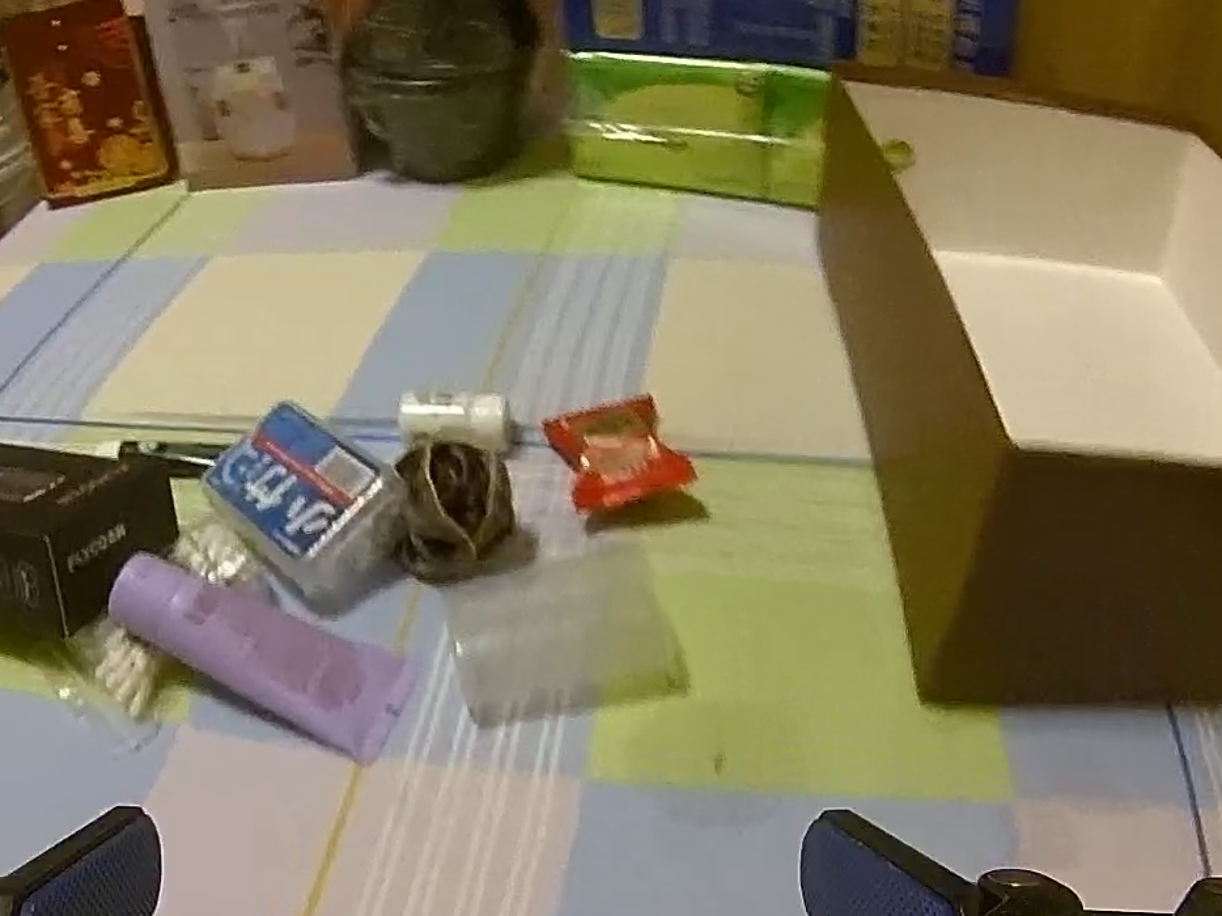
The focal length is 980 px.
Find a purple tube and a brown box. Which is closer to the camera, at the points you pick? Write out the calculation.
Purple tube: at (335, 690), depth ≈ 34.0 cm
Brown box: at (1163, 465), depth ≈ 23.1 cm
Comparison: 23.1 < 34.0
Answer: brown box
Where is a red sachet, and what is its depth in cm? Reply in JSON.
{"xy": [618, 453], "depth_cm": 39.7}
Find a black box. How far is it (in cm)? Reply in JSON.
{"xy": [22, 535], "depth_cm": 33.4}
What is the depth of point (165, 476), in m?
0.395
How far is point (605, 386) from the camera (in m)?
0.468
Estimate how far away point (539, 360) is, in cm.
48.7
